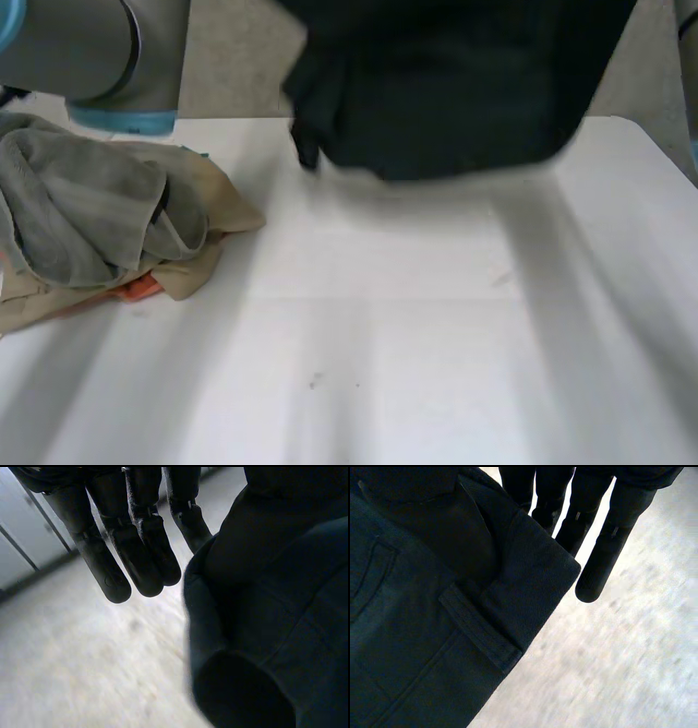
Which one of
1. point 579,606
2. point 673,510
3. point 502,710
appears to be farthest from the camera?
point 673,510

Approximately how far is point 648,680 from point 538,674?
1.028ft

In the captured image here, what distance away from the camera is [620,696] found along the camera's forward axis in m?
0.562

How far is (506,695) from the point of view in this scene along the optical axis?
51.9 centimetres

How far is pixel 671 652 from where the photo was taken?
63.2 cm

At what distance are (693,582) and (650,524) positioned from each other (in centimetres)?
26.2

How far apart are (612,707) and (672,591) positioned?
439 millimetres

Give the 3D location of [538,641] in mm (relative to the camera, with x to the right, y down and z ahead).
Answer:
(44, 123, 580)

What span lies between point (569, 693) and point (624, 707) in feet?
0.495

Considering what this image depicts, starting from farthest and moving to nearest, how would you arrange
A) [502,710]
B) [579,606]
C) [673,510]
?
[673,510] > [579,606] > [502,710]

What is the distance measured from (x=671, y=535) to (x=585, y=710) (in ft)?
2.346

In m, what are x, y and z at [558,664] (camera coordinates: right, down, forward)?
(0.095, 0.182, 0.566)

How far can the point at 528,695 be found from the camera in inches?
20.76

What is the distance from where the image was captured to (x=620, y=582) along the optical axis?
0.691m

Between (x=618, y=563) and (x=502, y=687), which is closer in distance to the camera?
(x=502, y=687)

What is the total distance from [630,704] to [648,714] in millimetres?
54

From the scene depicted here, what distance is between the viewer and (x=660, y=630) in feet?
2.134

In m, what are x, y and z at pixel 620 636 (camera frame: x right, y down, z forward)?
(0.285, 0.119, 0.623)

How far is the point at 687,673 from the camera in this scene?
0.615 metres

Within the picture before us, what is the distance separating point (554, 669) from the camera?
56.1 cm

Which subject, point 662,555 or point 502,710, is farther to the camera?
point 662,555

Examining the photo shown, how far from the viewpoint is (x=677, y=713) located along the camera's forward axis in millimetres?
570
